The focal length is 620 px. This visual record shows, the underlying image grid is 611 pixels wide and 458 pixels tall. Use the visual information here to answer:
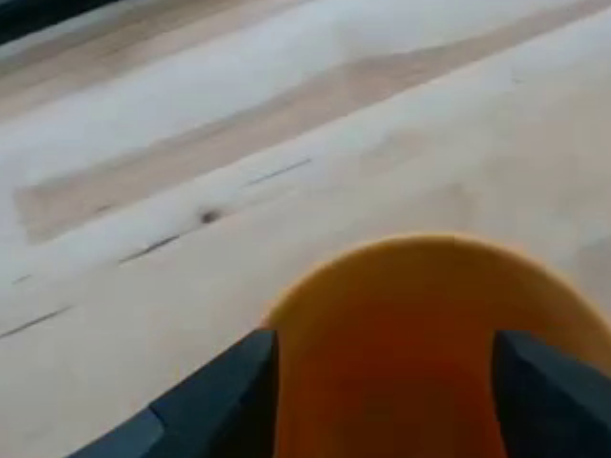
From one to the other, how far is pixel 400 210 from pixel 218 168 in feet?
0.239

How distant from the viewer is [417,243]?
12.2 centimetres

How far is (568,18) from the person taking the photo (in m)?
0.263

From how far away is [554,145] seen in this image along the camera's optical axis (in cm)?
24.1

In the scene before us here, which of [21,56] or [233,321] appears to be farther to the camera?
[21,56]

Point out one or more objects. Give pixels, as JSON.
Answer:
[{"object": "cup", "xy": [419, 361]}]

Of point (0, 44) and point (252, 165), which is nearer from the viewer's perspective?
point (252, 165)

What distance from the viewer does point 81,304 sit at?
0.229m

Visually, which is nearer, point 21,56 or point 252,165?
point 252,165

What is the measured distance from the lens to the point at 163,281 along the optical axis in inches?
9.06

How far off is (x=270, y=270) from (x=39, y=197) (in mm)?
96

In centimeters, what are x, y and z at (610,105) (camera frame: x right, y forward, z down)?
(12.3, 24.6, -5.0)

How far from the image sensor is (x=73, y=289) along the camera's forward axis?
23.1cm

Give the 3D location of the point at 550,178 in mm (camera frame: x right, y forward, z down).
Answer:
(95, 236, -20)

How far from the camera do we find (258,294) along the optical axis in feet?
0.741

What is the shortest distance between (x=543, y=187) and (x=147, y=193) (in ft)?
0.501

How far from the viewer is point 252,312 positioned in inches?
8.80

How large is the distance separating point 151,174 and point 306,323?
0.452ft
